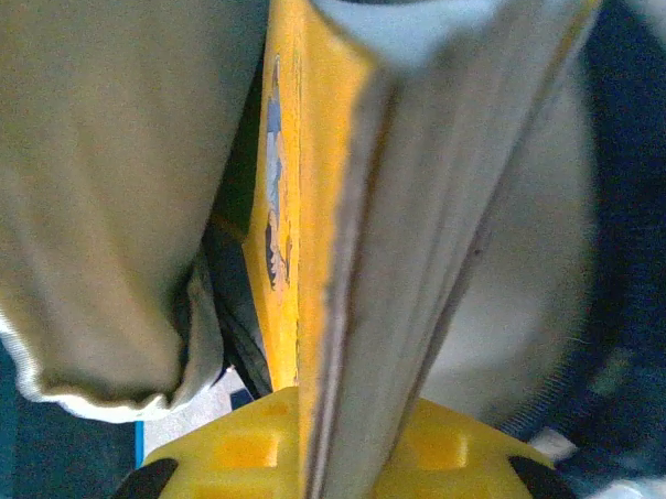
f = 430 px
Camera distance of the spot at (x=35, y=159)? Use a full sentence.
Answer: Relative to the camera, the spot at (x=35, y=159) sits at a depth of 15.3 centimetres.
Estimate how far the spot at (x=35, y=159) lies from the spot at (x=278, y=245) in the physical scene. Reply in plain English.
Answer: Straight-line distance, the spot at (x=278, y=245) to the spot at (x=35, y=159): 9.1 centimetres.
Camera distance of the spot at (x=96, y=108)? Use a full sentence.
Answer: The depth of the spot at (x=96, y=108) is 17.0 centimetres.
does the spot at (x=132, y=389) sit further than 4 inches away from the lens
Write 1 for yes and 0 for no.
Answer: 1
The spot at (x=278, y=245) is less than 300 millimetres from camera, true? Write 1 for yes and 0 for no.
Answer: 1
